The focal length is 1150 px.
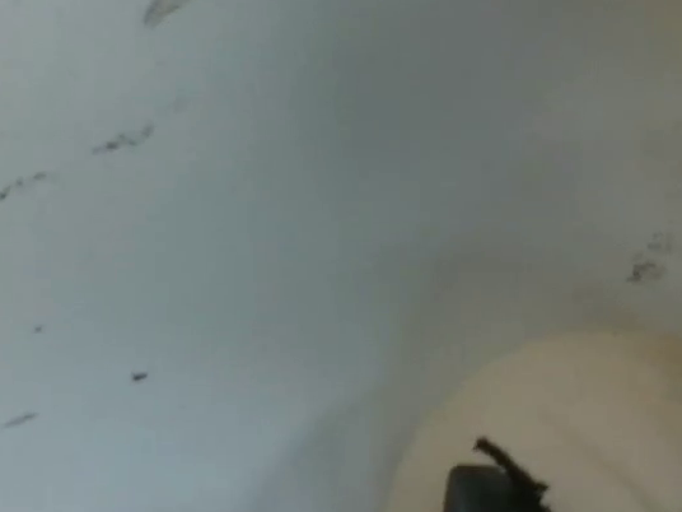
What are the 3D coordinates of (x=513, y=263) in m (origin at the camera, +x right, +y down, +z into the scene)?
(0.022, 0.001, 0.149)

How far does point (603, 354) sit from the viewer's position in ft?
0.413

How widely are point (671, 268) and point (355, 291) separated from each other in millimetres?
41

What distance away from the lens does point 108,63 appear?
13.6 centimetres

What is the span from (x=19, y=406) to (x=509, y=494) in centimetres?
6.3

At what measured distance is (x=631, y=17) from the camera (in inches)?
5.83

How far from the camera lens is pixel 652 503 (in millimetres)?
116

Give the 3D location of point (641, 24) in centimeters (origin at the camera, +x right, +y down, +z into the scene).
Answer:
(3.7, -2.9, 14.9)

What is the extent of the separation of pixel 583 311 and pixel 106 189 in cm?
6.3

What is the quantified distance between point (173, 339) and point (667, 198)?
0.214ft

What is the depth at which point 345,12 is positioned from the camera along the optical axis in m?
0.141

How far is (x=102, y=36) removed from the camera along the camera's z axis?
0.135 m

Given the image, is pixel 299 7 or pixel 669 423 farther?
pixel 299 7

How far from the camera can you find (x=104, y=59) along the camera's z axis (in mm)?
135

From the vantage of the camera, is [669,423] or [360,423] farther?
[360,423]

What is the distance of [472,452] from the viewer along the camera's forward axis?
0.123m

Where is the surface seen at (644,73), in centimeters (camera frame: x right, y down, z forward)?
(3.7, -2.3, 14.9)

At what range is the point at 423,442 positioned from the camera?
0.132m

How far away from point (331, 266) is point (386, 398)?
1.8 cm

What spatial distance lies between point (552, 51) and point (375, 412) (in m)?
0.050
